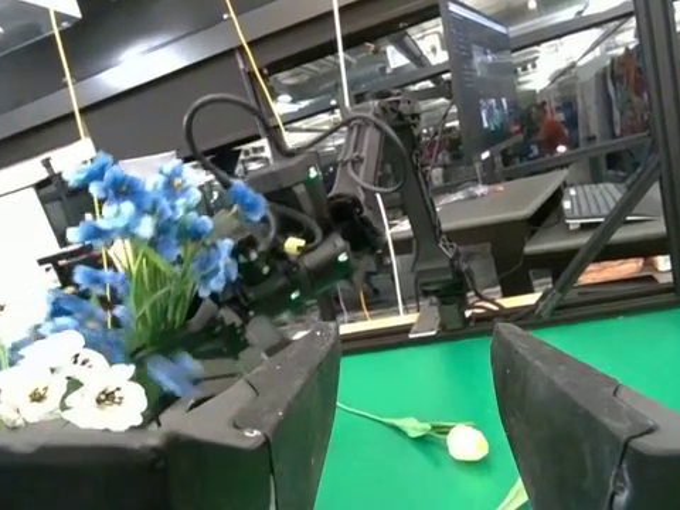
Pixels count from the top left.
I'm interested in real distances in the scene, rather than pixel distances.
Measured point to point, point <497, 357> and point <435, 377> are 62.2 cm apart.
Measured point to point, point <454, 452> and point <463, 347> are 28.6 cm apart.
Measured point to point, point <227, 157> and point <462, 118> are 283.3 cm apart.
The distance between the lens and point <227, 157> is 363.7 cm.
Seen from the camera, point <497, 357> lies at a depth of 9.8 cm.
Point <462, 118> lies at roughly 108.7 cm from the camera.
